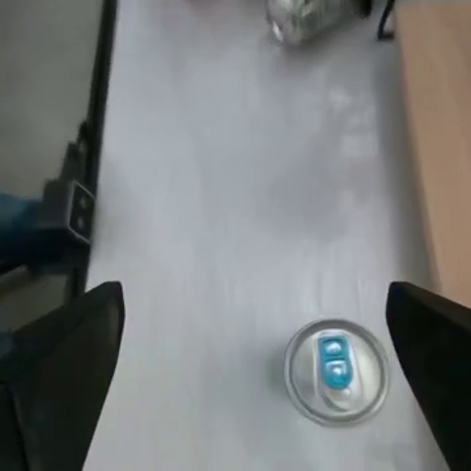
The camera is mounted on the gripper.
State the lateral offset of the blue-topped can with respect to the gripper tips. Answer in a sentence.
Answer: Lining my fingers up with the blue-topped can takes a sideways move of 4.6 cm to the right.
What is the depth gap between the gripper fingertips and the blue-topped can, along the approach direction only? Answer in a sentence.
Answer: The forward offset of the blue-topped can from the gripper's fingertips along the tool axis is 7.8 cm.
